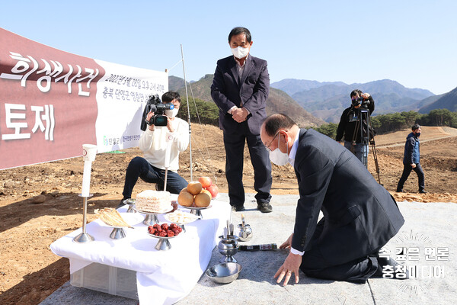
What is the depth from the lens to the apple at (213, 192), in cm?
323.6
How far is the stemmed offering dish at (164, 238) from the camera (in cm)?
210.0
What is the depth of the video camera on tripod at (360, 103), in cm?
588.3
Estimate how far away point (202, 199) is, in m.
2.795
